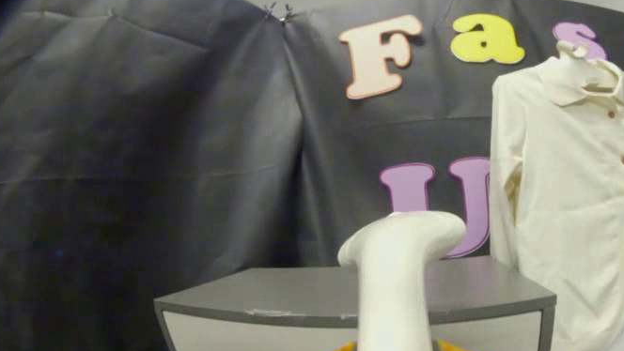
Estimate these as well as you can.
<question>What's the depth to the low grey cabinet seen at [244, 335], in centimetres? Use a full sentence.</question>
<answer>The distance between the lens and the low grey cabinet seen at [244, 335] is 31.7 centimetres.</answer>
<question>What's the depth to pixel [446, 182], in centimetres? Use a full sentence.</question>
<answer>The distance between the lens and pixel [446, 182] is 76.7 centimetres.</answer>
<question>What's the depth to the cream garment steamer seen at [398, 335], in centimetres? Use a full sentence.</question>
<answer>The distance between the lens and the cream garment steamer seen at [398, 335] is 10.3 centimetres.</answer>
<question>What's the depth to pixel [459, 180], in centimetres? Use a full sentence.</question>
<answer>The distance between the lens and pixel [459, 180] is 75.3 centimetres.</answer>
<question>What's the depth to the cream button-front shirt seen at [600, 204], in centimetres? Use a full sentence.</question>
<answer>The distance between the lens and the cream button-front shirt seen at [600, 204] is 32.2 centimetres.</answer>
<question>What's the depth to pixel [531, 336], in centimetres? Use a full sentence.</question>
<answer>The distance between the lens and pixel [531, 336] is 21.4 centimetres.</answer>
